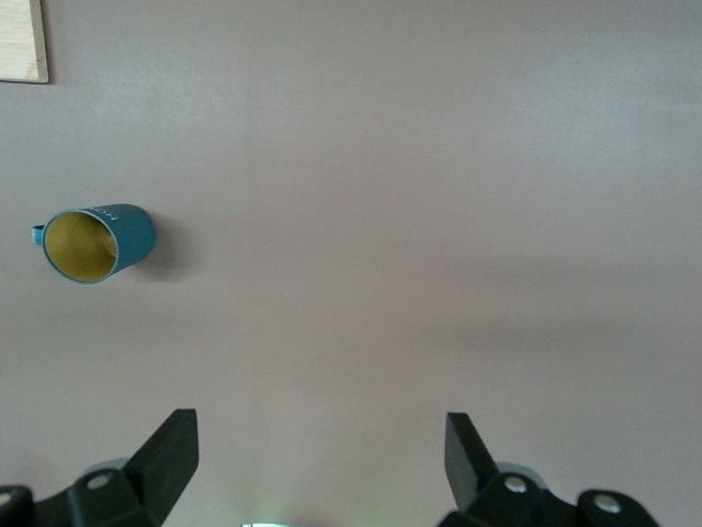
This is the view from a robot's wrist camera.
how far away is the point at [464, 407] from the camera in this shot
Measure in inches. Around 23.5 in.
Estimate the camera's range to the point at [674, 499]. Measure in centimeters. Depth: 62.9 cm.
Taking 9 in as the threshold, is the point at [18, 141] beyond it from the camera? yes
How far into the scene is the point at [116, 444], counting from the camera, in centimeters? Depth: 62.1 cm.
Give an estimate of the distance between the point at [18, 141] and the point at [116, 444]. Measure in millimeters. approx 434 mm
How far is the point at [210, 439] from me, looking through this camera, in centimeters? I'd say 61.7 cm.
